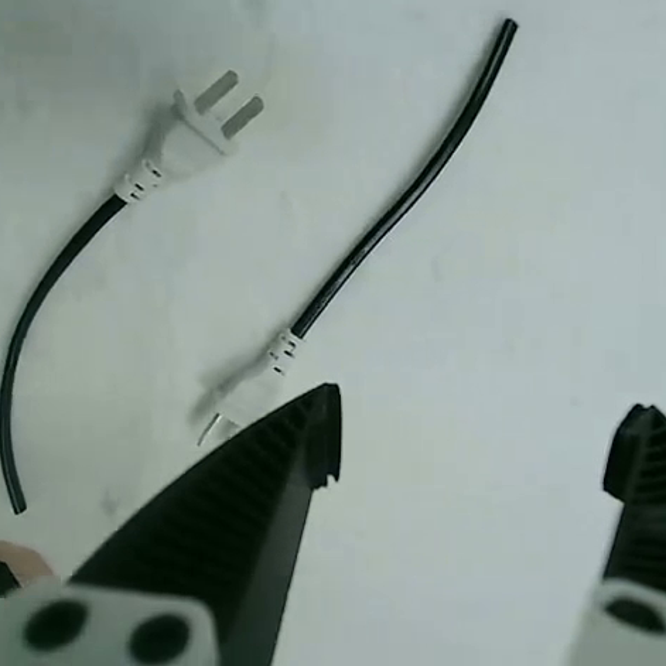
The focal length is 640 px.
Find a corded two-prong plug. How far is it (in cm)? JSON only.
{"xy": [198, 132], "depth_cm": 20.3}
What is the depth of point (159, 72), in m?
0.205
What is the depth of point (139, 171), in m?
0.205
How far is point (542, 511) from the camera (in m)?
0.278
